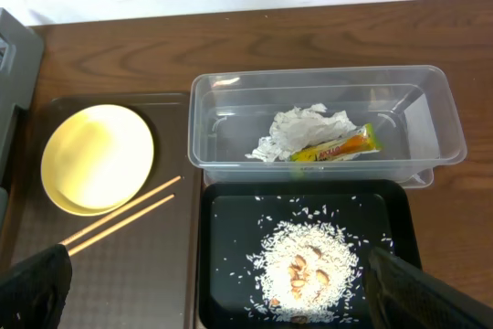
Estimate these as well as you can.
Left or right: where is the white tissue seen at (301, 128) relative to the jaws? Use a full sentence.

The white tissue seen at (301, 128) lies to the gripper's right.

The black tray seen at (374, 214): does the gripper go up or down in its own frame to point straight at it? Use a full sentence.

In the tool frame, pointing straight at the black tray seen at (374, 214) requires the gripper to move down.

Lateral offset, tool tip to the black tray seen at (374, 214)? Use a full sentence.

The horizontal offset in the image from the tool tip to the black tray seen at (374, 214) is 223 mm right.

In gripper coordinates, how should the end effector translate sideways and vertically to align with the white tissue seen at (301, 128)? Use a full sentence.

The alignment correction needed for the white tissue seen at (301, 128) in the tool frame is 129 mm right and 64 mm down.

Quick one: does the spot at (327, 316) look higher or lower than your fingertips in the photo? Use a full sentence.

The spot at (327, 316) is lower in the photo.

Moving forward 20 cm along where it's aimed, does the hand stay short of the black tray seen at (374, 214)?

yes

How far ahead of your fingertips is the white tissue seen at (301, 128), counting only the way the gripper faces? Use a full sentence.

Measured along the approach axis, the fingertips are short of the white tissue seen at (301, 128) by 351 mm.

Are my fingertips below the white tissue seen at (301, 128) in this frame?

Yes.

